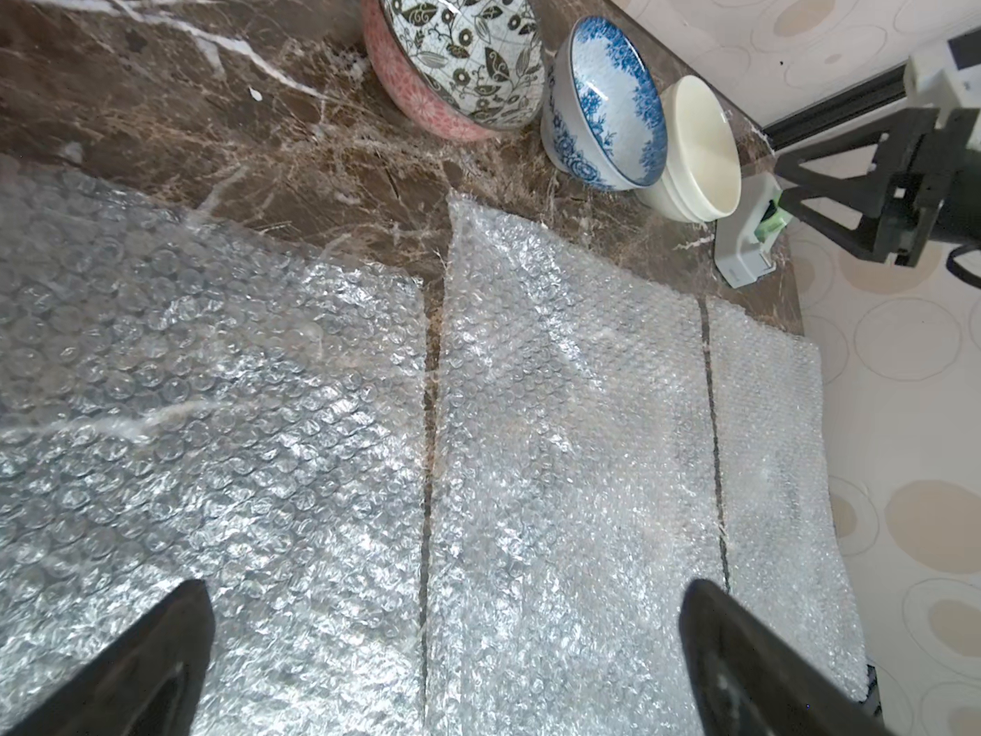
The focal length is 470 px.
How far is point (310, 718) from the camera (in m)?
0.199
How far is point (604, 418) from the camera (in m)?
0.356
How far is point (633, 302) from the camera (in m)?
0.397
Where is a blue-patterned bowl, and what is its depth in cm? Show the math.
Pixel: (597, 146)
Endpoints: (587, 17), (612, 189)
Size in pixels = sqrt((612 - 587)**2 + (189 - 17)**2) = 174 px
True size ~ 11.5 cm
Distance = focal length * true size / size in pixels = 470 * 11.5 / 174 = 31.1 cm
